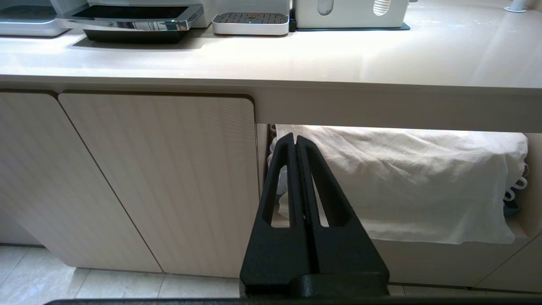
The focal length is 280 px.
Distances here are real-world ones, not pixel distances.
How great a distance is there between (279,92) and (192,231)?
57.8 centimetres

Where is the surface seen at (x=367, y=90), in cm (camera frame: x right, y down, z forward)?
(17.7, -12.1, 51.0)

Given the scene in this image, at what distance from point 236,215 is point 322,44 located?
510 mm

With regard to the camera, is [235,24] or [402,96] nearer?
[402,96]

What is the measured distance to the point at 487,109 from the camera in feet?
1.711

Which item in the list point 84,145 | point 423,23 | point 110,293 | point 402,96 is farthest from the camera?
point 110,293

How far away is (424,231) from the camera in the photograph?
0.835 metres

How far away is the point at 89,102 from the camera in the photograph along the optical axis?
1.842 ft

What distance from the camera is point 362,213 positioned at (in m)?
0.861

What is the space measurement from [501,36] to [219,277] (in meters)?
1.208

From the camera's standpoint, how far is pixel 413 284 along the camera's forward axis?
3.583 ft

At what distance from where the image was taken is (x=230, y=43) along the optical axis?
0.644 meters

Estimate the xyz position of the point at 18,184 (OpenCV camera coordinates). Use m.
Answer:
(-0.737, 0.087, 0.798)

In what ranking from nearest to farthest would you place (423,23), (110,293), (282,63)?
(282,63), (423,23), (110,293)

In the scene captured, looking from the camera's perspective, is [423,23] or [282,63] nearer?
[282,63]

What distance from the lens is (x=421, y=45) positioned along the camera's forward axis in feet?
2.079

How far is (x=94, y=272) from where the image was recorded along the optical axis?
117.6 cm

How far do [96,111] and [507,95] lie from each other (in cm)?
80.2

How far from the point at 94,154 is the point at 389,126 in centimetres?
68.4

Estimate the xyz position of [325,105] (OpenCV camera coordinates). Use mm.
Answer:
(105, -98, 541)

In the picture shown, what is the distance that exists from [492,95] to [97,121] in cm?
78.8

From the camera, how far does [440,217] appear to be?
2.733 feet

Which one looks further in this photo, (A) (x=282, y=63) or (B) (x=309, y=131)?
(B) (x=309, y=131)
